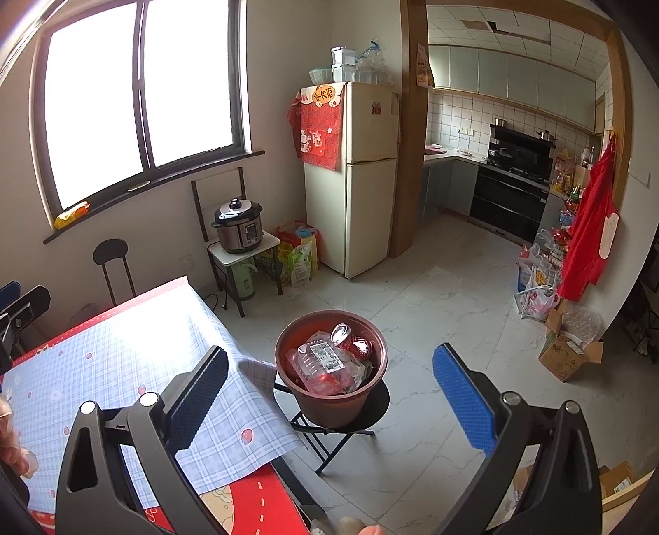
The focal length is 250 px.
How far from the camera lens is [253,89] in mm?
1292

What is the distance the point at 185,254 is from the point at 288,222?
2.829 feet

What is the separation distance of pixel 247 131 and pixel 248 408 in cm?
167.0

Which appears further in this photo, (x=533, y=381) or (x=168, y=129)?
(x=168, y=129)

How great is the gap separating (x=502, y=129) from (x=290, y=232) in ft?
9.323

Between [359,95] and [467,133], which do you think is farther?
[467,133]

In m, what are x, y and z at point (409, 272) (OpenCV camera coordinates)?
(0.659, -0.013, 1.977)

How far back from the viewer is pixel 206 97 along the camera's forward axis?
1.242 m

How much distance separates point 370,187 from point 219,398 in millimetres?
1499

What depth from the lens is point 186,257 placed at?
152.9cm

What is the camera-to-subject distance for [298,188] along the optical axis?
1.928m

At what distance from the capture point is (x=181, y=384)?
0.261ft

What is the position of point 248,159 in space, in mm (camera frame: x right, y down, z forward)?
(-536, -777, 1542)

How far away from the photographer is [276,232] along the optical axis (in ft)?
6.398

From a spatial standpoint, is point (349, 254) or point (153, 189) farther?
point (349, 254)

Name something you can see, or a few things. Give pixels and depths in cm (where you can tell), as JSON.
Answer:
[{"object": "clear plastic bottle", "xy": [325, 362]}, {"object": "small black folding stool", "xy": [371, 412], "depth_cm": 68.3}, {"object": "red mat", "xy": [251, 506]}, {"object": "pressure cooker", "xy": [239, 226], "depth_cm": 131.2}, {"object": "fridge", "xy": [354, 177], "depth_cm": 144.7}, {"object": "brown bin", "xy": [332, 405], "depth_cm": 50.0}]

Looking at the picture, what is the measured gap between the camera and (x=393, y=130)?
1467mm

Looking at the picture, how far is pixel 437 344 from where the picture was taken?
1.387 meters
